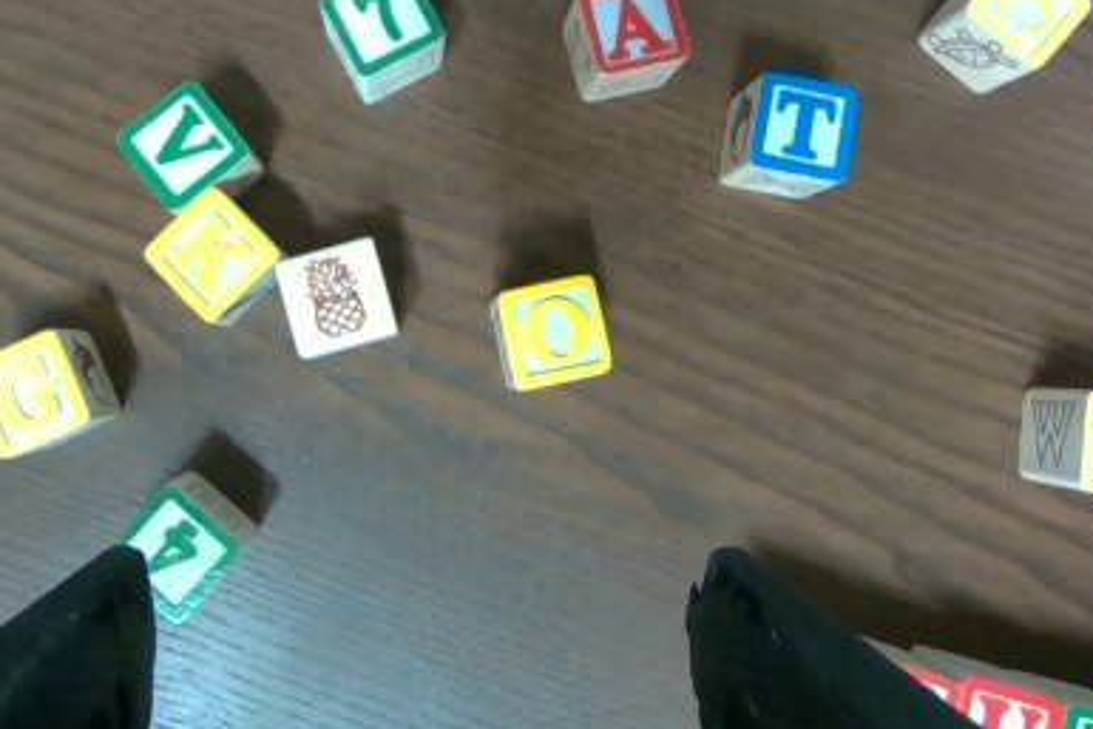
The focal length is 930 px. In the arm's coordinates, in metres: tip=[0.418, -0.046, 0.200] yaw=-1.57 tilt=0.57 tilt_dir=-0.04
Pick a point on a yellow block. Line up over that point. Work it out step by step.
Yellow block: pixel (211, 256)
Going straight down, the gripper lands at: (392, 452)
Gap right in the picture ≈ -0.055 m
Gap up in the picture ≈ 0.059 m
Picture right, in the arm's axes = (cos(yaw), sin(yaw)) = (cos(-1.57), sin(-1.57)) = (0.001, -1.000)
Picture up, in the arm's axes = (-sin(yaw), cos(yaw)) = (1.000, 0.001)
Move = gap right × picture right + gap up × picture up = -0.055 × (0.001, -1.000) + 0.059 × (1.000, 0.001) = (0.059, 0.055) m
Target = tip + move = (0.418, -0.046) + (0.059, 0.055) = (0.477, 0.009) m
Length of the move = √(0.059² + 0.055²) = 0.081 m
Lined up before the move (within 0.02 m)? 0.081 ≥ 0.02, so no
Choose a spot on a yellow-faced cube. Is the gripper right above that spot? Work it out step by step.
Yellow-faced cube: pixel (543, 316)
Going straight down, the gripper lands at: (392, 452)
Gap right in the picture ≈ 0.044 m
Gap up in the picture ≈ 0.043 m
Picture right, in the arm's axes = (cos(yaw), sin(yaw)) = (cos(-1.57), sin(-1.57)) = (0.001, -1.000)
Picture up, in the arm's axes = (-sin(yaw), cos(yaw)) = (1.000, 0.001)
Move = gap right × picture right + gap up × picture up = 0.044 × (0.001, -1.000) + 0.043 × (1.000, 0.001) = (0.043, -0.044) m
Target = tip + move = (0.418, -0.046) + (0.043, -0.044) = (0.461, -0.090) m
Length of the move = √(0.043² + (-0.044)²) = 0.062 m
Lined up (within 0.02 m)? 0.062 ≥ 0.02, so no
